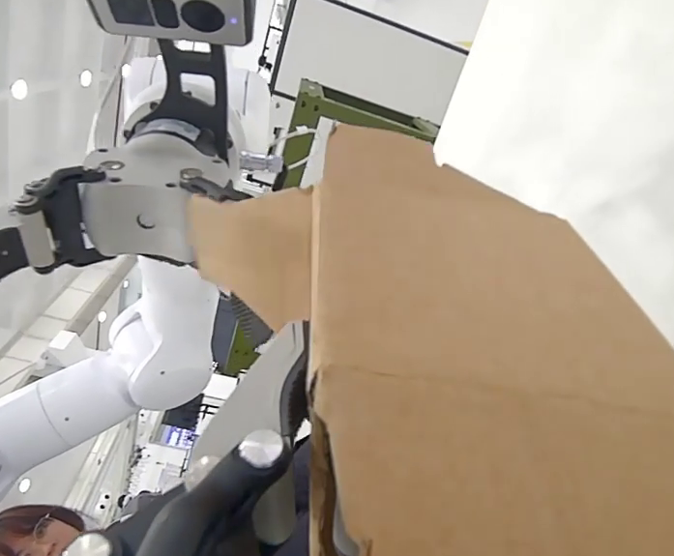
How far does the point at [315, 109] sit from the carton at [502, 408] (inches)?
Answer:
around 35.1in
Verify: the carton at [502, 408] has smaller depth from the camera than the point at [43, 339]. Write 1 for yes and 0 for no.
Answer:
1
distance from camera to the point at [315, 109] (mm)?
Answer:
around 893mm
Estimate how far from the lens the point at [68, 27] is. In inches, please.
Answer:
around 220.8in
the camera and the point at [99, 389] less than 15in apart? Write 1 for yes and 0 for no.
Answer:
0
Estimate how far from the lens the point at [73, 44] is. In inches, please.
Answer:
around 227.1in
